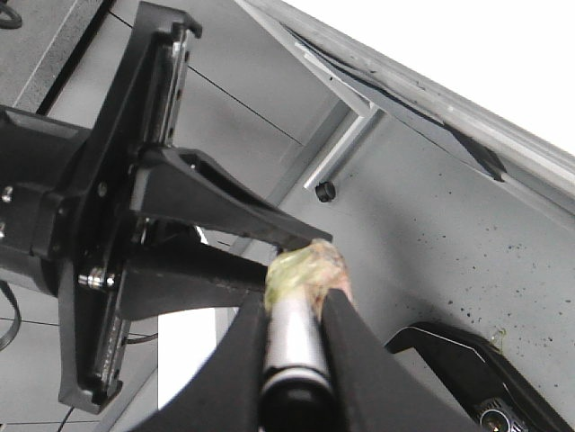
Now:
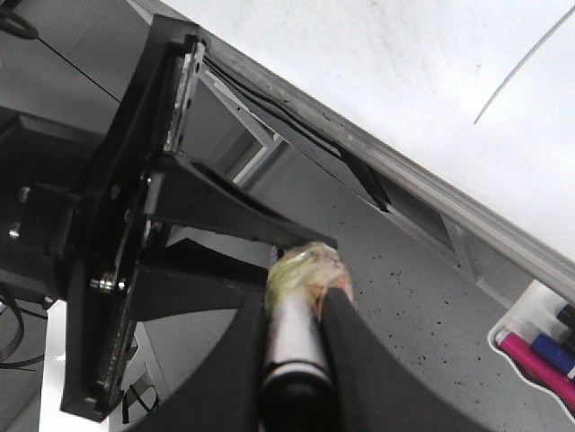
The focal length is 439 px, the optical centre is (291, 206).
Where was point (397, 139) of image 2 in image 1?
[510, 107]
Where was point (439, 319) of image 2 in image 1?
[569, 297]
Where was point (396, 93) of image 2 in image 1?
[507, 49]
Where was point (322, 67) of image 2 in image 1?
[412, 27]
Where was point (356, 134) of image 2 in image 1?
[457, 104]
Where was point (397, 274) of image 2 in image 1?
[516, 248]
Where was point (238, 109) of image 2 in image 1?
[331, 79]
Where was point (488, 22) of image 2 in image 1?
out of view
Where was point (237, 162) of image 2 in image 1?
[334, 135]
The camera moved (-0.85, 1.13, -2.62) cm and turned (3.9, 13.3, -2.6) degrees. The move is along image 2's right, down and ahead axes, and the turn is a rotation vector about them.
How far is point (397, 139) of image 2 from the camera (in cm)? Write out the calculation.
Same point in image 1: (510, 107)
Lens distortion: small
Corrected for the turn = (510, 107) rotated by (-3.9, -13.3, 2.6) degrees = (395, 152)
Shift in y = 152 − 139 = 13 px
Pixels from centre = 152 − 206 = -54 px
Depth = (focal length × move down − pixels from centre × move ahead) ÷ shift = (439 × 1.13 − (-54) × (-2.62)) ÷ 13 = (496.07 − 141.48) ÷ 13 = 354.59 ÷ 13 = 27.3 cm
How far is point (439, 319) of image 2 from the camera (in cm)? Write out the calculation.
Same point in image 1: (569, 297)
Lens distortion: small
Corrected for the turn = (569, 297) rotated by (-3.9, -13.3, 2.6) degrees = (441, 327)
Shift in y = 327 − 319 = 8 px, too small to triangulate
Depth by eye ≈ 106.1 cm
